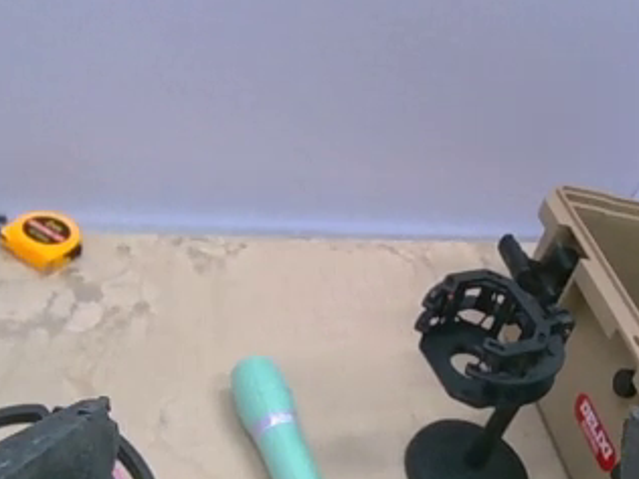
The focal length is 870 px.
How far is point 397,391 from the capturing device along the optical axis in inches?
30.99

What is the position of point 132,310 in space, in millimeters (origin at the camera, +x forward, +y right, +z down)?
(775, -160, 62)

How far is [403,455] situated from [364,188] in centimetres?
34.8

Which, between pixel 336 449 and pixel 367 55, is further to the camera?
pixel 367 55

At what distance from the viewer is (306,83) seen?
861 millimetres

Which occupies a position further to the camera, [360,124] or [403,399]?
[360,124]

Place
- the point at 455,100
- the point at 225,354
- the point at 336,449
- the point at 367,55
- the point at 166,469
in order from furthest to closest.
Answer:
the point at 455,100 > the point at 367,55 > the point at 225,354 > the point at 336,449 > the point at 166,469

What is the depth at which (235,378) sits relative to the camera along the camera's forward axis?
70.5 cm

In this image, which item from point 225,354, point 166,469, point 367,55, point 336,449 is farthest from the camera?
point 367,55

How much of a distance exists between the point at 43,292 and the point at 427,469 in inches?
13.98

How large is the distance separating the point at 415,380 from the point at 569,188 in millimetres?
239

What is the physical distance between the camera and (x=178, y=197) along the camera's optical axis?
895mm

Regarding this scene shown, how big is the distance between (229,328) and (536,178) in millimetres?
472

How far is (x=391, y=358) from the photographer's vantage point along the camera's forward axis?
0.820 meters

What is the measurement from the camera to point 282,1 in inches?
31.39

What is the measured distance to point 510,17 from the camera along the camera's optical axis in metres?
0.892

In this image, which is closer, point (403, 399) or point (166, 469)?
point (166, 469)

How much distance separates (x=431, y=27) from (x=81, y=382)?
470mm

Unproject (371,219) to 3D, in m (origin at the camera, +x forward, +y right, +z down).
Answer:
(1.007, 0.062, -0.023)

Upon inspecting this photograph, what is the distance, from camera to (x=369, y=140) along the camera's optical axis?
3.059 ft

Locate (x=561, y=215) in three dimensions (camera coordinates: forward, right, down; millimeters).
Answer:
(780, 223, -22)

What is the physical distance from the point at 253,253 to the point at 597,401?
37.1 cm

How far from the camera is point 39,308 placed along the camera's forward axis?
0.743 m
